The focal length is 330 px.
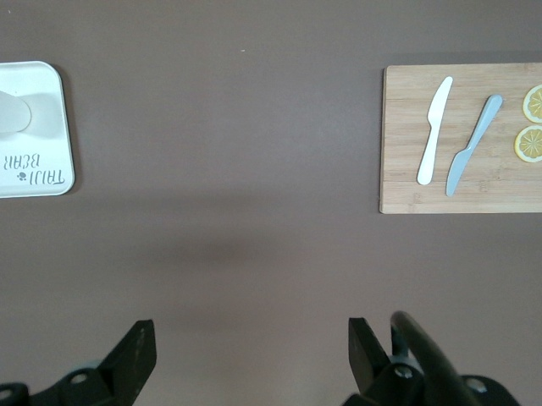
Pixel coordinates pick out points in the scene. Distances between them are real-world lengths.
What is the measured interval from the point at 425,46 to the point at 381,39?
2.80 inches

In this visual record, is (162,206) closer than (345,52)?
No

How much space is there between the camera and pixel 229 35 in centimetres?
52.6

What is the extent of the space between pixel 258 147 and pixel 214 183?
0.319 feet

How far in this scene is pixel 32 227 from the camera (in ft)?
1.906

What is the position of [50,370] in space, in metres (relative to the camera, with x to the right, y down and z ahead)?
(-0.425, 0.319, 0.620)

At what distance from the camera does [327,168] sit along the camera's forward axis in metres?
0.551

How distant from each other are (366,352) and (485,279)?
0.570 m

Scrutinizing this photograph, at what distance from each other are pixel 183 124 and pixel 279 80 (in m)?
0.176

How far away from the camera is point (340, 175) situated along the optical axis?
1.810 feet

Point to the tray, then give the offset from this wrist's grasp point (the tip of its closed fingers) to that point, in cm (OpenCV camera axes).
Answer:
[42,93], offset (-37.5, -24.6, 38.0)

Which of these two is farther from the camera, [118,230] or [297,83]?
[118,230]

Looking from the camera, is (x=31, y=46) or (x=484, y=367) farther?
(x=484, y=367)

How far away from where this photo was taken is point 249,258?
576mm

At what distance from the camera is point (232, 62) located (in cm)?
53.1

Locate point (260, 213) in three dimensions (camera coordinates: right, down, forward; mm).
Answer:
(-22, 16, 565)

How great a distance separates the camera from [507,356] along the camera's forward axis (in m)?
0.588

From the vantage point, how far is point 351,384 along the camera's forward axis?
605 millimetres
